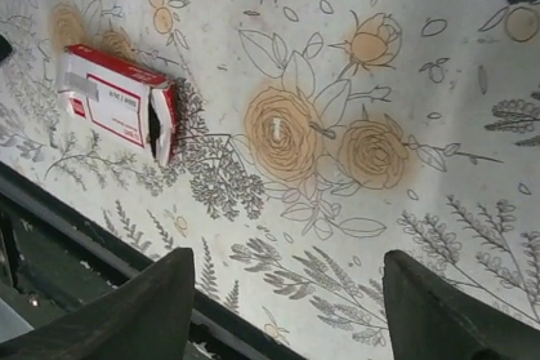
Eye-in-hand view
[request] How far to go forward till I'm level with the small staple box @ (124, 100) in cm? Don't use digits.
[reply] ten centimetres
[request] What lateral correction lines the TCP up with the small staple box in cm? Don't use digits.
[reply] eight centimetres left
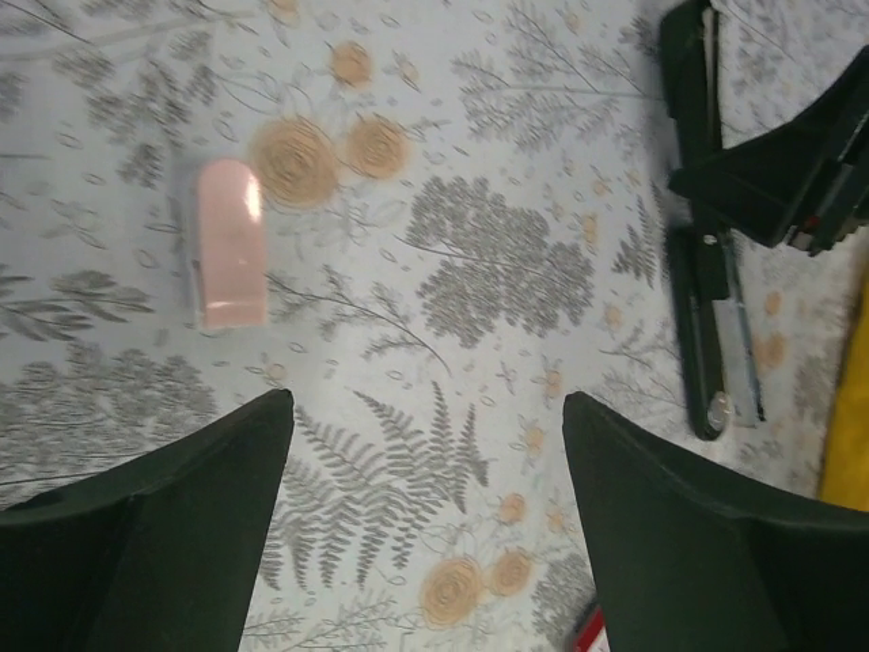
[request] How far to go forward till I'm level with the pink staple holder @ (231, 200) in cm? Don't use digits.
[reply] seven centimetres
[request] What lateral correction lines the TCP up with the pink staple holder in cm? Don't use digits.
[reply] seven centimetres left
